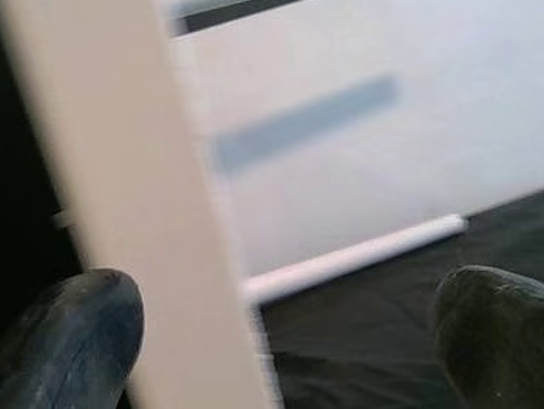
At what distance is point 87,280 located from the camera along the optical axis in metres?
0.088

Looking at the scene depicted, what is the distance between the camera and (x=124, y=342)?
0.091 meters

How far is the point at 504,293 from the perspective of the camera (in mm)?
85

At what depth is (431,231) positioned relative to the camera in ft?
2.622

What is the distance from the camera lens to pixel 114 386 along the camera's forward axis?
85 mm

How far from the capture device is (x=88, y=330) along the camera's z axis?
0.076 meters

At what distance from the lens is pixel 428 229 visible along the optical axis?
0.797 metres

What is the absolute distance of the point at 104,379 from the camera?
0.079 metres

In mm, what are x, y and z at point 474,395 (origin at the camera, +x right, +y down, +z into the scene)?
(31, 29, 90)

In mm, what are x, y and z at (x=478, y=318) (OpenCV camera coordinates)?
(31, 17, 90)

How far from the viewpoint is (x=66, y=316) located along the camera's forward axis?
0.075m
